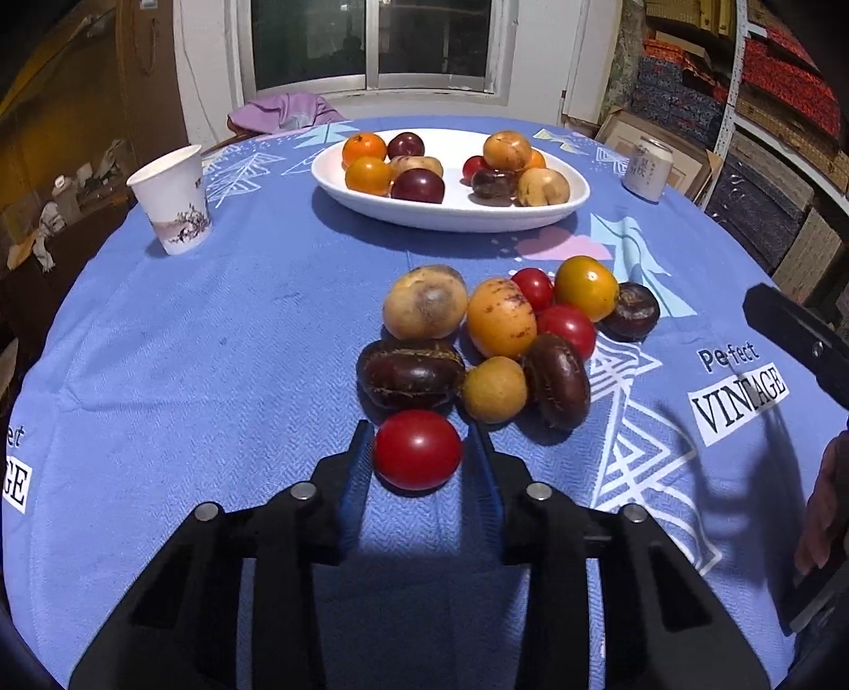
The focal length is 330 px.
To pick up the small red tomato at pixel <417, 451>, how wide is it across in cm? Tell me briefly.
The small red tomato at pixel <417, 451>: about 3.1 centimeters.
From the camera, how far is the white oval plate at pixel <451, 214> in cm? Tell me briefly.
Maybe 18.6 centimeters.
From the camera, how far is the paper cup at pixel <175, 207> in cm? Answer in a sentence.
The paper cup at pixel <175, 207> sits about 19.3 centimeters away.
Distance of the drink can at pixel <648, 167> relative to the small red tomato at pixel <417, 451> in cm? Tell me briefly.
Around 47.5 centimeters.
